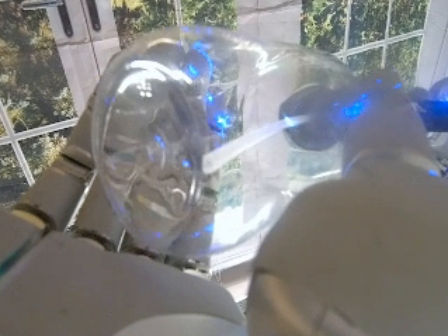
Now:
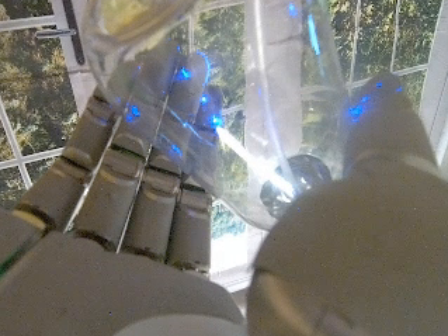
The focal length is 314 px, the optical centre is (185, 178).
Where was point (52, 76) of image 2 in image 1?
[40, 49]
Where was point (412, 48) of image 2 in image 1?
[407, 13]
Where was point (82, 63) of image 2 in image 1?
[70, 36]
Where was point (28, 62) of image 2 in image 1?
[15, 35]
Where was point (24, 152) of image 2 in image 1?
[16, 129]
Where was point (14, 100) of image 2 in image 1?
[3, 75]
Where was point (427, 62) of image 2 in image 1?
[423, 27]
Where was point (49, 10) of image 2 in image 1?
out of view
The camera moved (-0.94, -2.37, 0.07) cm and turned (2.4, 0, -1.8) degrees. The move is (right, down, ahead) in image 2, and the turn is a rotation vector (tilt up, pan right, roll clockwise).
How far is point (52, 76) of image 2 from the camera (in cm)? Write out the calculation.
In image 1: (40, 49)
Lens distortion: small, but non-square pixels can throw off triangulation
Depth ≈ 51.3 cm
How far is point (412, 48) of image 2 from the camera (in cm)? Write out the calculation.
In image 1: (407, 13)
Lens distortion: small, but non-square pixels can throw off triangulation
Depth ≈ 75.7 cm
